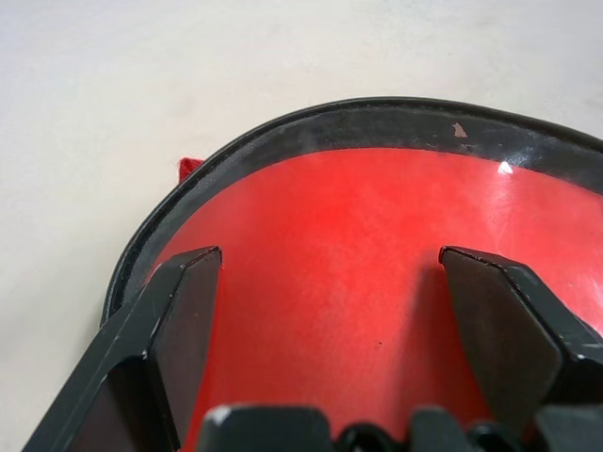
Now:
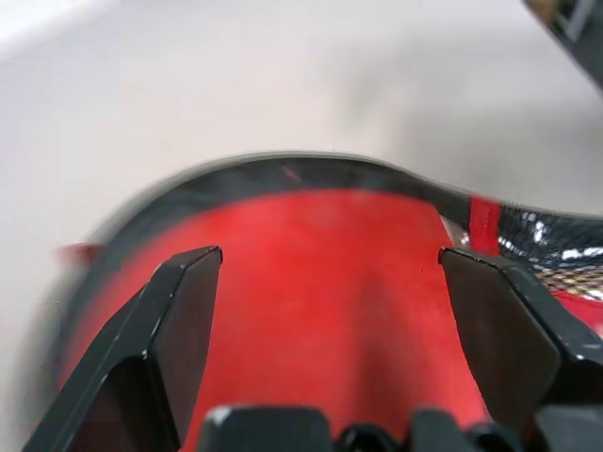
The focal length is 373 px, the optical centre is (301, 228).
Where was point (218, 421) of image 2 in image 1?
on the gripper
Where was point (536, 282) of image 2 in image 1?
on the gripper
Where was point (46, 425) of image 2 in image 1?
on the gripper
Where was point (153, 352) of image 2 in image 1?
on the gripper
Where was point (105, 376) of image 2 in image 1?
on the gripper
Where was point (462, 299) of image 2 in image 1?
on the gripper
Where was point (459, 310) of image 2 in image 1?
on the gripper
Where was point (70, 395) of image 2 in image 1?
on the gripper
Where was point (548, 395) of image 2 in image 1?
on the gripper
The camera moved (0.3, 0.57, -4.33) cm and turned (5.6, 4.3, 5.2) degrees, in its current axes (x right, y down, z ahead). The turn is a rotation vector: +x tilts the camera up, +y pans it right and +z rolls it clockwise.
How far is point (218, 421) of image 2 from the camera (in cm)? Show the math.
In image 1: it moves with the camera, so can't triangulate
Estimated depth ~ 5.2 cm
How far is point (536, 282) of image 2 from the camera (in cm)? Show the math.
In image 1: it moves with the camera, so can't triangulate
Estimated depth ~ 7.3 cm
